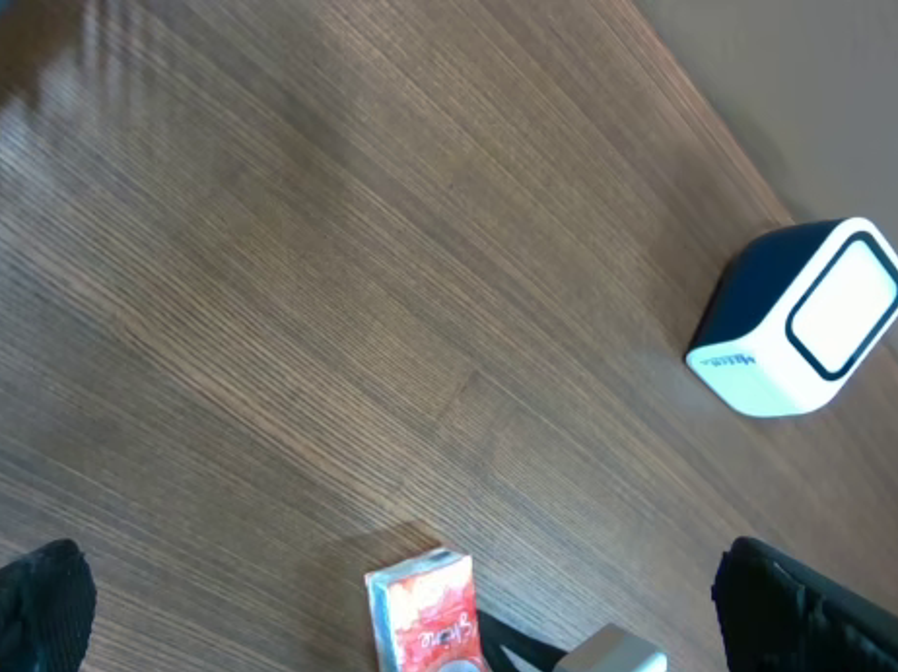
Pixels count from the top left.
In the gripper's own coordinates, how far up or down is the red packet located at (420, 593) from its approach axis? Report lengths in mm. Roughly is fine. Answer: Down: 170 mm.
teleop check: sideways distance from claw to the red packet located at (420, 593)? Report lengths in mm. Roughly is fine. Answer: Right: 6 mm.
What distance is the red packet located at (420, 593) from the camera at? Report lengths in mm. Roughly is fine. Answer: Around 309 mm.
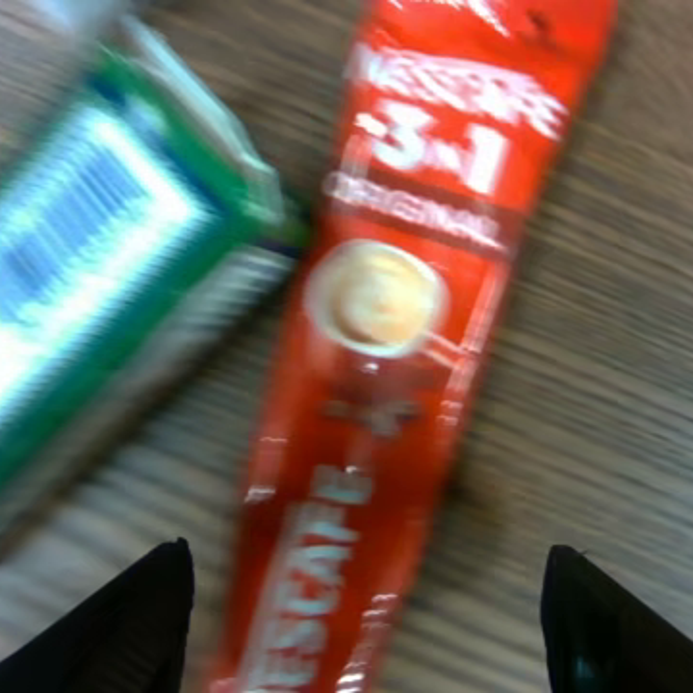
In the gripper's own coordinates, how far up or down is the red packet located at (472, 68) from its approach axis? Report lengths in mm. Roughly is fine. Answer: Up: 70 mm.
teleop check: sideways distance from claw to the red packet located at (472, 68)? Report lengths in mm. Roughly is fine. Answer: Right: 15 mm.
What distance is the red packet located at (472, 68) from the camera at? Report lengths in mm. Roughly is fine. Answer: Around 87 mm.
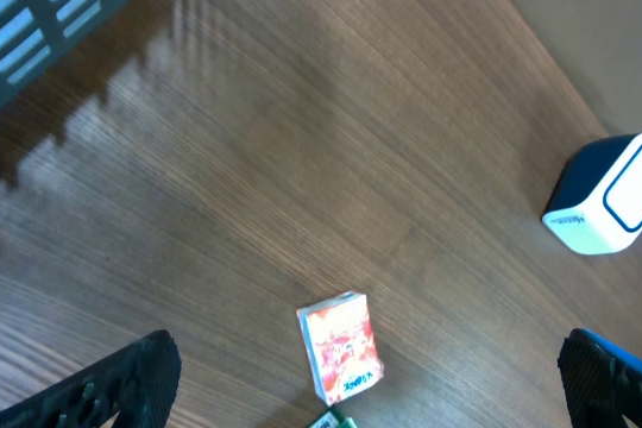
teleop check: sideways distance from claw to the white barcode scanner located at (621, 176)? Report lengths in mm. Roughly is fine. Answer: Right: 253 mm.
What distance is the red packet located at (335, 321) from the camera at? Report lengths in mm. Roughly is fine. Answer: Around 292 mm.
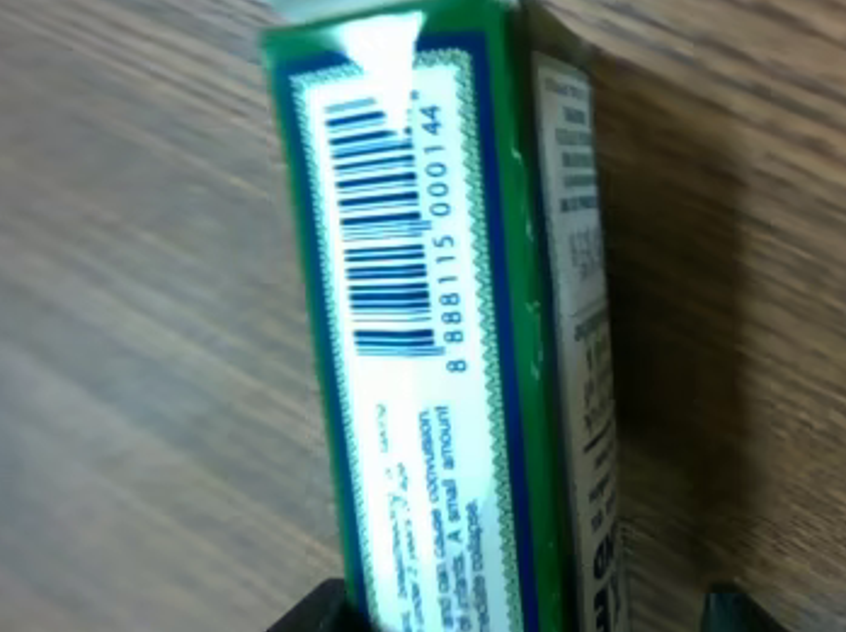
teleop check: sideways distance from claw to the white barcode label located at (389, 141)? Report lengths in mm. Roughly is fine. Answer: Left: 12 mm.
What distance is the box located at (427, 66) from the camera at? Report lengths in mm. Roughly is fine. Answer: Around 66 mm.
